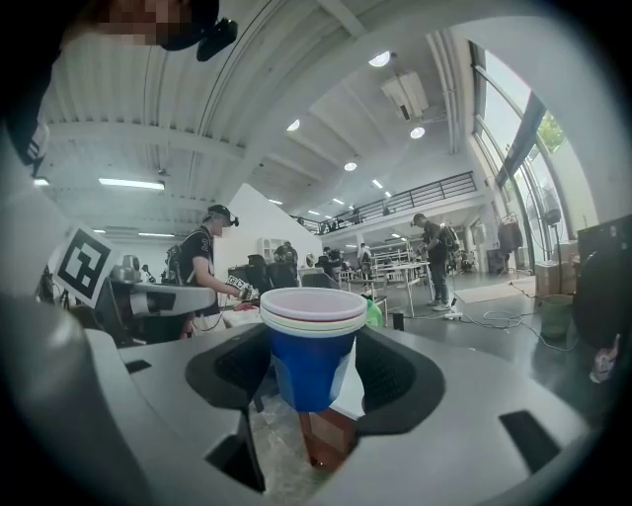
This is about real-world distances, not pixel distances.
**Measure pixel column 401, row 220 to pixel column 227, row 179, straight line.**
6.03 m

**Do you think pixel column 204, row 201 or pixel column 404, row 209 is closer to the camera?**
pixel column 204, row 201

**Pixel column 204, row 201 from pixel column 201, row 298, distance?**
3.94 m

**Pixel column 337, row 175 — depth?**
7.30 m

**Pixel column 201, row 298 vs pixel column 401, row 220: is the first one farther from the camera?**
no

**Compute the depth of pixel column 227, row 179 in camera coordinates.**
2.22 m

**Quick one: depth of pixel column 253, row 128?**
1.50 m

